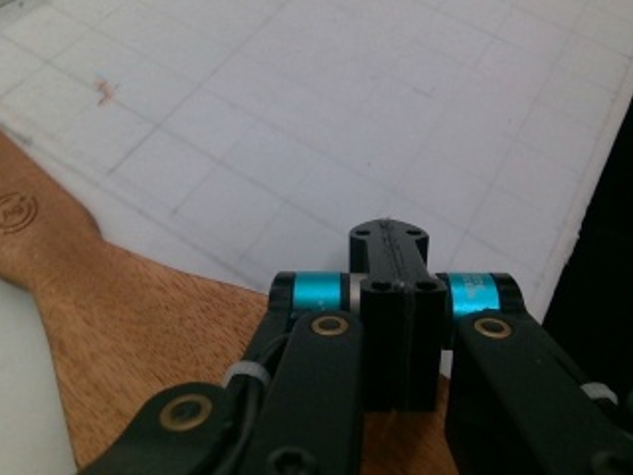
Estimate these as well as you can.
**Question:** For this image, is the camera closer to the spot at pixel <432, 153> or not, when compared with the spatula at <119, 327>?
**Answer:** nope

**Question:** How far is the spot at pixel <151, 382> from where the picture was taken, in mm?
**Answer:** Approximately 102 millimetres.

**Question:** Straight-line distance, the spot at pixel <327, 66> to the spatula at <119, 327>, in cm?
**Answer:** Close to 10.3 centimetres.

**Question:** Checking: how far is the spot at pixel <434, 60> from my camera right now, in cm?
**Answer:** Estimated at 14.8 centimetres.

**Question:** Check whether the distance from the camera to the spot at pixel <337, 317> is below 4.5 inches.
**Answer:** yep

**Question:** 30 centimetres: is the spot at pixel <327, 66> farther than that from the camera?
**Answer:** nope

